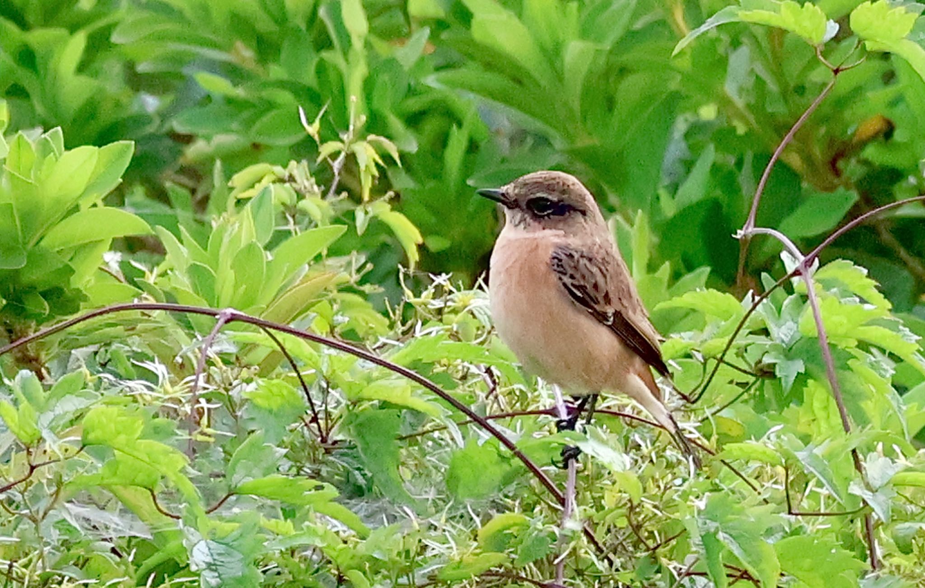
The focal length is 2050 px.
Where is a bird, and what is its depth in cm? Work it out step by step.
Pixel: (573, 299)
Endpoints: (512, 182), (696, 465)
Apparent size = sqrt((696 - 512)**2 + (465 - 182)**2) = 338 px
Actual size ~ 13.0 cm
Depth = focal length * actual size / apparent size = 2050 * 13.0 / 338 = 78.8 cm
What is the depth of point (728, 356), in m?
0.637
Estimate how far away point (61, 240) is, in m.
0.625
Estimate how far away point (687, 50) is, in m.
0.793
